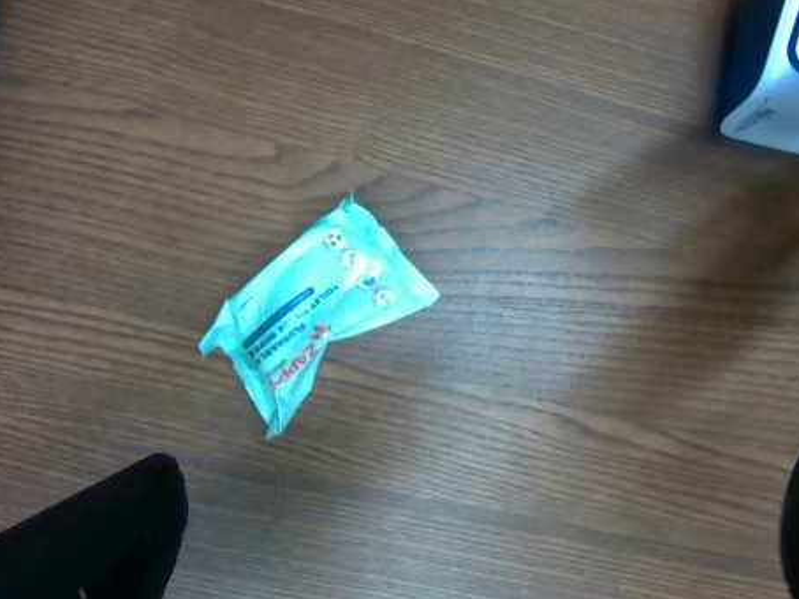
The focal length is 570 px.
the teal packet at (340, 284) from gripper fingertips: 24.7 centimetres.
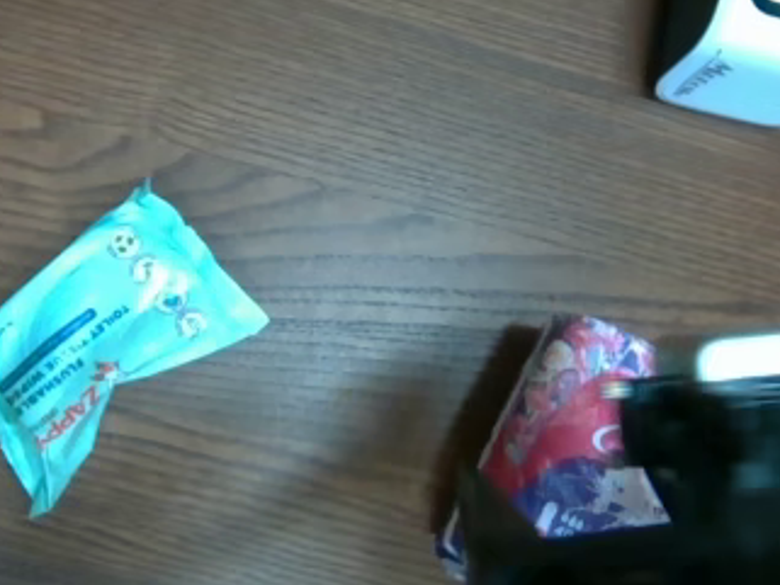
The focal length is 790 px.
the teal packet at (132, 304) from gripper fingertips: 24.7 centimetres.
